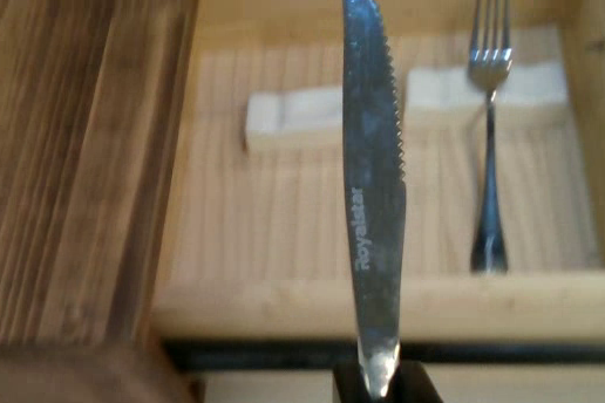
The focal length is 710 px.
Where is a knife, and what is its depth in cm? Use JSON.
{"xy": [373, 209], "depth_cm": 16.7}
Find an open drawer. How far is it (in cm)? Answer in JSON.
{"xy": [265, 309], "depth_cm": 36.0}
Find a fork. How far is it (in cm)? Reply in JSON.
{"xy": [489, 139], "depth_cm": 47.7}
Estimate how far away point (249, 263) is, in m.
0.475
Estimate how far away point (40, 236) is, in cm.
37.4
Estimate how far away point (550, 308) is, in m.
0.339
